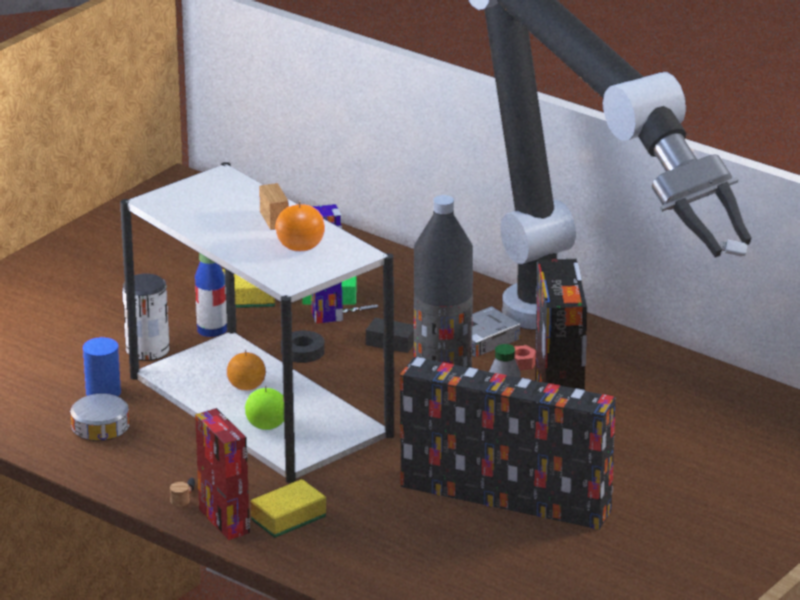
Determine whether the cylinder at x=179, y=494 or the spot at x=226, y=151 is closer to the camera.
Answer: The cylinder at x=179, y=494
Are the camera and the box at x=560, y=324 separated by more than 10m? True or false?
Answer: False
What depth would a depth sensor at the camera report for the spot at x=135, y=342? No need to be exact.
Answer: 4.6m
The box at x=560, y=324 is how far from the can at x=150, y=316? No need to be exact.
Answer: 0.7m
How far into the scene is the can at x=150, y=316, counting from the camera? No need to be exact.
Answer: 4.7m
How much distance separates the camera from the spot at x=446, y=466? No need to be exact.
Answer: 4.3m
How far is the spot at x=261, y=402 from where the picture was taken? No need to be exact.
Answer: 4.5m
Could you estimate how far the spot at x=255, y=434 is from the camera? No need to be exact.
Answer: 4.5m
